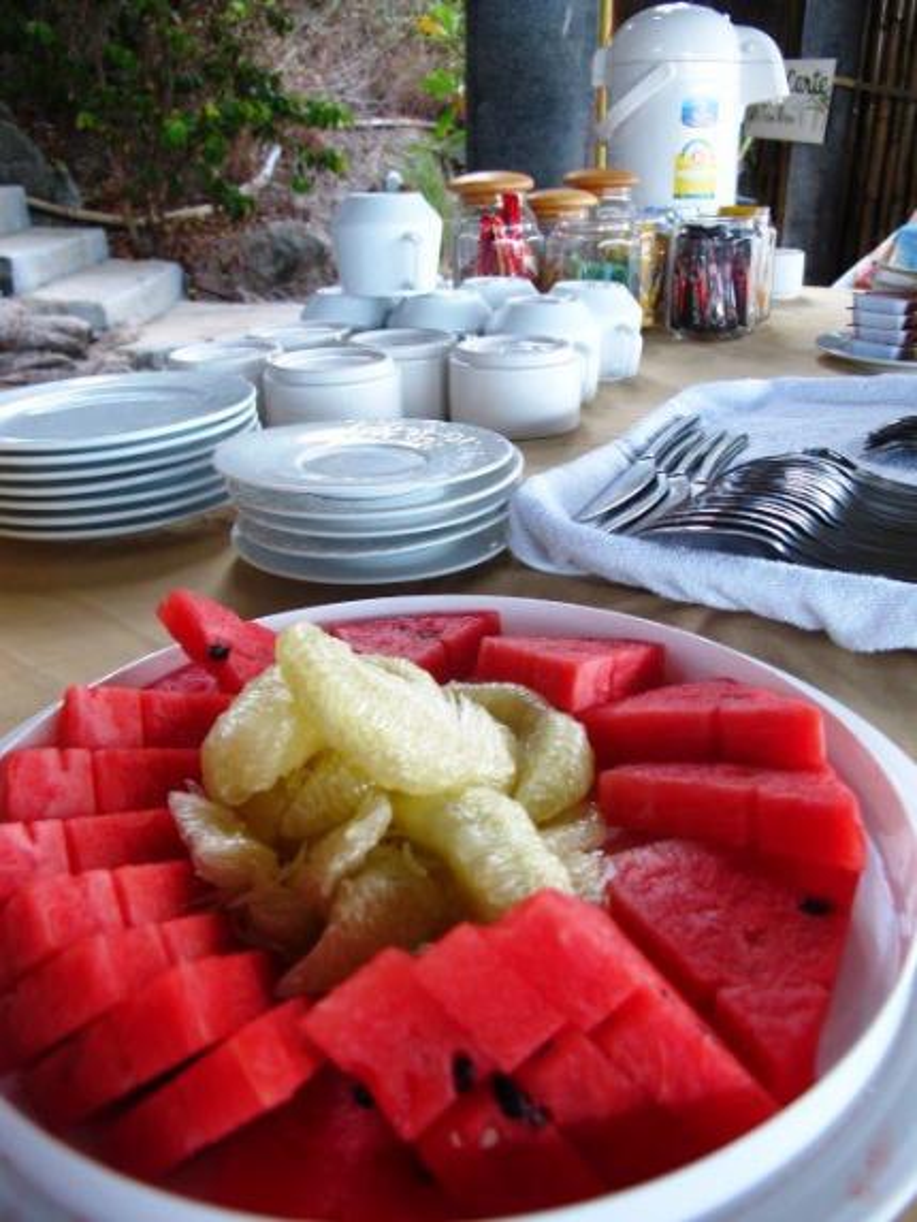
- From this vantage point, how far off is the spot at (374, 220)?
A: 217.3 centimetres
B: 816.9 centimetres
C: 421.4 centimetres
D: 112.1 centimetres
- D
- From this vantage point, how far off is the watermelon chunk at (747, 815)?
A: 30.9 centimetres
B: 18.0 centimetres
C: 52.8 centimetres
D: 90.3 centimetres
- C
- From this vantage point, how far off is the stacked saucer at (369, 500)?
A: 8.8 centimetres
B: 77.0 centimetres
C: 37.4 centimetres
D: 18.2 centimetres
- B
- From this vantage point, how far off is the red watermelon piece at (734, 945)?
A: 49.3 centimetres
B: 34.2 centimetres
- A
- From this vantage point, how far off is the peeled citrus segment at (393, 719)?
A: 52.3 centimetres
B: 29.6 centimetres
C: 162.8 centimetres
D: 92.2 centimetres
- A
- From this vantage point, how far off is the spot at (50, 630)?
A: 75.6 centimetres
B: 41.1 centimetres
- A
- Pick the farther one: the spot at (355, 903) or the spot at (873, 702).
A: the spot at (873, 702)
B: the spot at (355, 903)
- A
